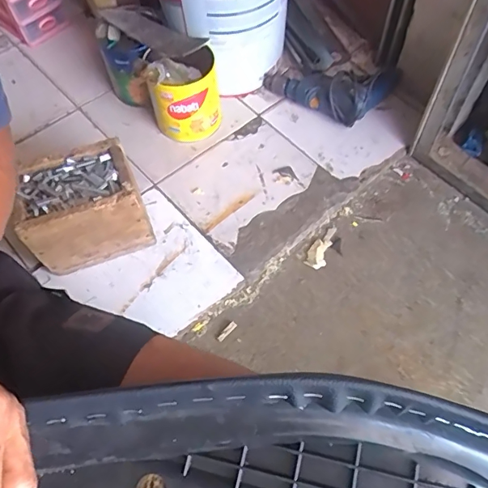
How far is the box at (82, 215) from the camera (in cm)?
83.2
